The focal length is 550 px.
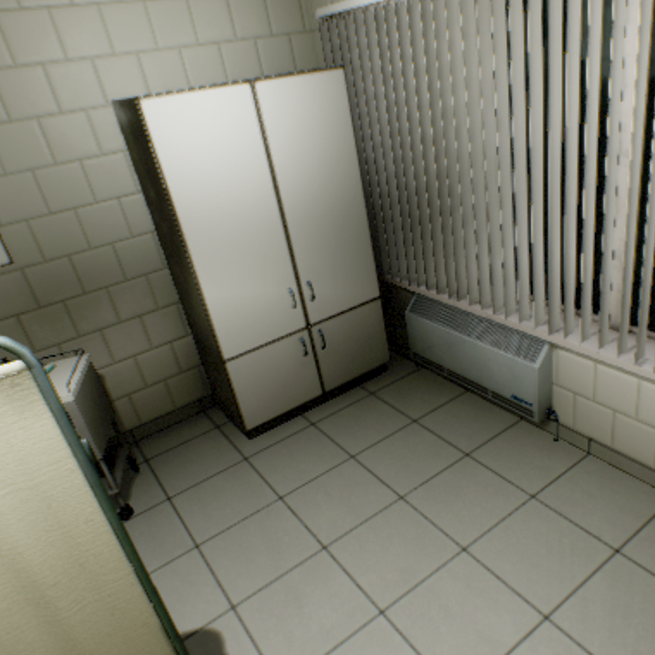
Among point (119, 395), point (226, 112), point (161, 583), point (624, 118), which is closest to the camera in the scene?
point (624, 118)

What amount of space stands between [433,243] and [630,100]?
136cm

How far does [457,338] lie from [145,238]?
2.10 m

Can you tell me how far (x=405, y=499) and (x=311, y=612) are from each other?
2.60 ft

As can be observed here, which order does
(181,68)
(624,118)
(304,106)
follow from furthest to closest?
1. (181,68)
2. (304,106)
3. (624,118)

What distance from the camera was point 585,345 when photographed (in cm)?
263

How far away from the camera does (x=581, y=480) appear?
280 centimetres

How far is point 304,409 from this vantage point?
156 inches

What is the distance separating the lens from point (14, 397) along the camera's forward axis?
1.29 meters

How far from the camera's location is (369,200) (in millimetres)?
3872

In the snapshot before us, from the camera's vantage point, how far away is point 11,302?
137 inches

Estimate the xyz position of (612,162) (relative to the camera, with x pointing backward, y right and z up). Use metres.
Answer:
(-2.19, 1.20, 0.69)

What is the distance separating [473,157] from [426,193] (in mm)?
435

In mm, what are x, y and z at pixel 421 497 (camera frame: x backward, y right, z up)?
(-2957, 532, -940)

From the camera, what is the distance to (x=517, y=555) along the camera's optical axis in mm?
2470

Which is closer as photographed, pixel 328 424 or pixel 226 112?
pixel 226 112

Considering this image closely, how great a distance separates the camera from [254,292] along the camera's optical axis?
346 centimetres

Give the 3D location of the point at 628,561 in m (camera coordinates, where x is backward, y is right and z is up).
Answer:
(-2.30, 1.37, -1.06)

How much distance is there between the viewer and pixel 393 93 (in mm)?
3153

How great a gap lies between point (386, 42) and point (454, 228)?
1.06m

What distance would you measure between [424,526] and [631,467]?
115 centimetres

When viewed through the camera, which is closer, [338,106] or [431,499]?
[431,499]

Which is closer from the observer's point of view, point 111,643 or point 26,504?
point 26,504
